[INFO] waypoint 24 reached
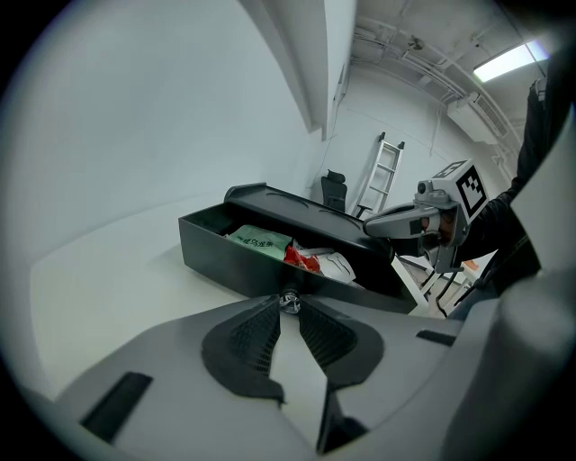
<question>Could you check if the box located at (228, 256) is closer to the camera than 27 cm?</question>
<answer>Yep.</answer>
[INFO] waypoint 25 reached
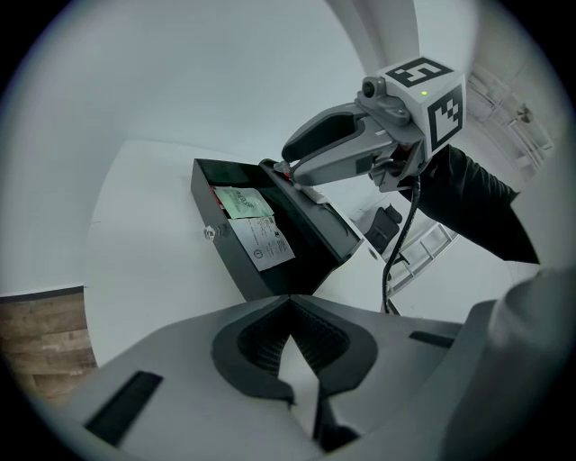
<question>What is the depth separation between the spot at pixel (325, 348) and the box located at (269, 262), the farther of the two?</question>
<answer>13.4 cm.</answer>
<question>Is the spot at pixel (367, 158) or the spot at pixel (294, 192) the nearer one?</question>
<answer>The spot at pixel (367, 158).</answer>
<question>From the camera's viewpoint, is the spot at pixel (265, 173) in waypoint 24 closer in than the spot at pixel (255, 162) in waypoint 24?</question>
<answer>Nope.</answer>
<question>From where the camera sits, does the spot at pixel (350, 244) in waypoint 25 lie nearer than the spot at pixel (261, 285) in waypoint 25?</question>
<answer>Nope.</answer>
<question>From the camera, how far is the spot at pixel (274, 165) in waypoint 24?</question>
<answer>83.7 cm.</answer>
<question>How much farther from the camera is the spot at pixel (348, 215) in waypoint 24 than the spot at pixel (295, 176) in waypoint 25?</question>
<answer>14.4 cm.</answer>
